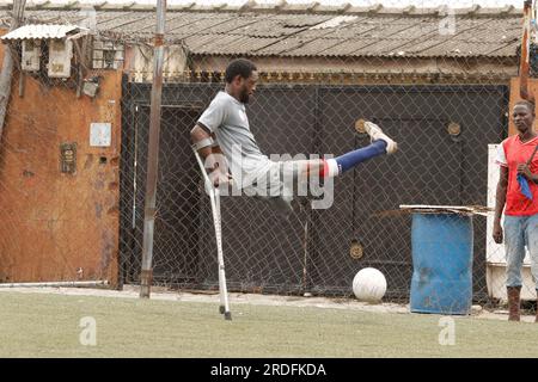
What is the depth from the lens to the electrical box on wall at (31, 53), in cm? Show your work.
Edges: (31, 39), (30, 71)
True span across the line of sight ≈ 36.0 cm
Span in the image = sqrt((31 - 30)^2 + (71 - 39)^2) = 32 px
Focal length ≈ 1570 px
Depth = focal length * true span / span in the image = 1570 * 36.0 / 32 = 1766.2 cm
